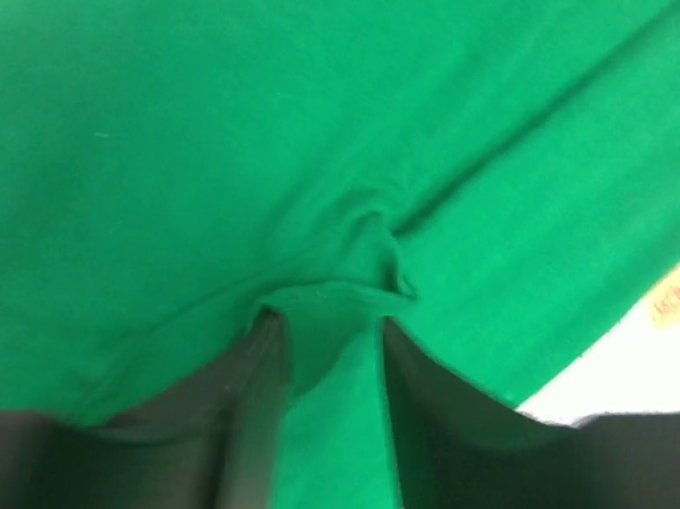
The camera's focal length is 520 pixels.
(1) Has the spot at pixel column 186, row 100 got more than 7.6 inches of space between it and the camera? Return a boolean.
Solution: false
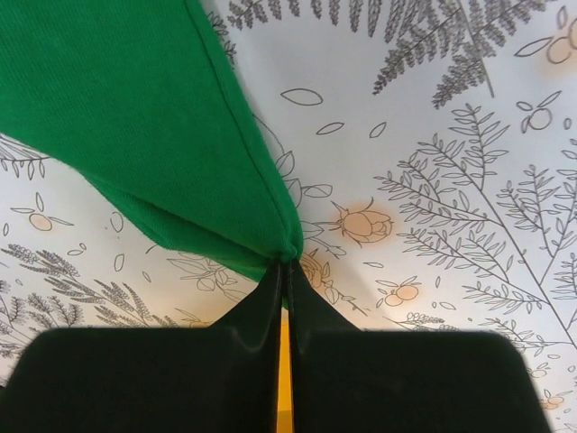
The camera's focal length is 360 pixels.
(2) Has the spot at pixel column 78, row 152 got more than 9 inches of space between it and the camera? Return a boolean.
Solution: false
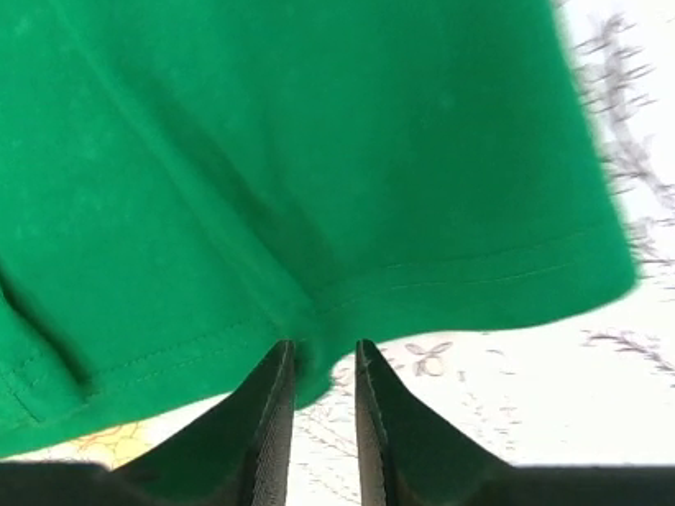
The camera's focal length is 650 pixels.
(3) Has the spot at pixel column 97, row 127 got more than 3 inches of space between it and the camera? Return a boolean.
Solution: true
